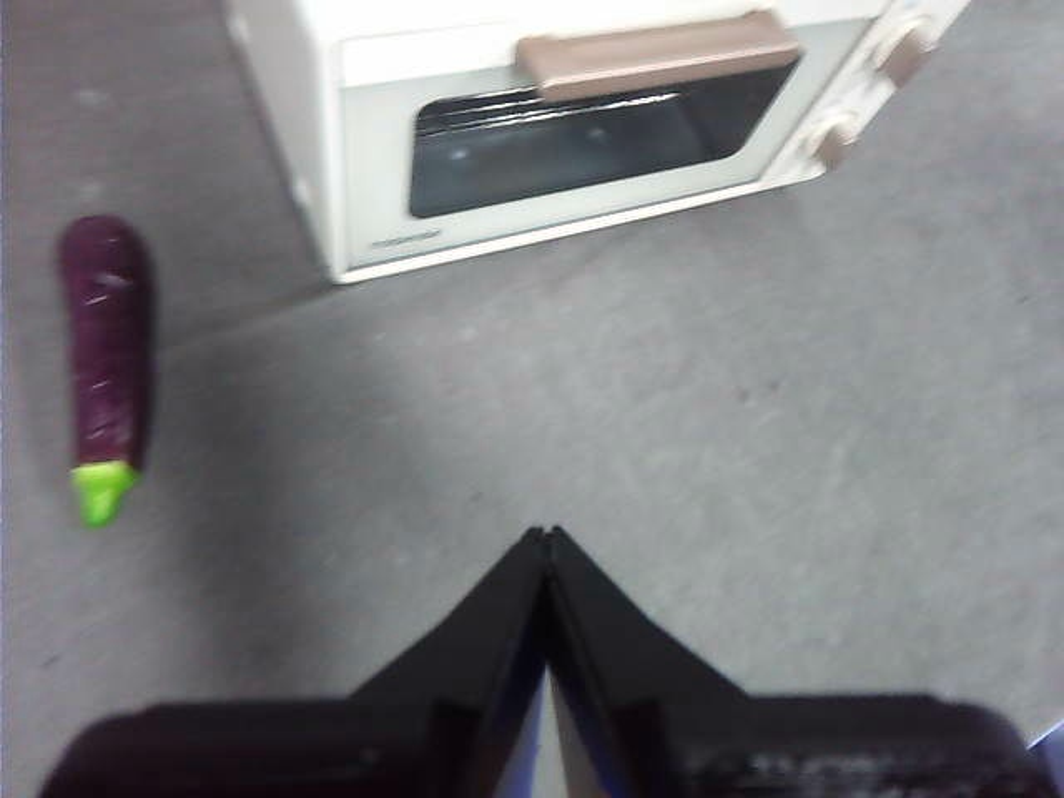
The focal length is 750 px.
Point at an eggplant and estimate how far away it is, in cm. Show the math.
Pixel: (105, 265)
Endpoints: (103, 217), (120, 504)
Apparent span = √((120 - 103)² + (504 - 217)²) = 288 px
Actual span ≈ 15.8 cm
Distance = focal length · actual span / apparent span = 750 · 15.8 / 288 = 41.1 cm
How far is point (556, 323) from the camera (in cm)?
48.8
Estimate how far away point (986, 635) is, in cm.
46.2
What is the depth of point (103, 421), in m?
0.377
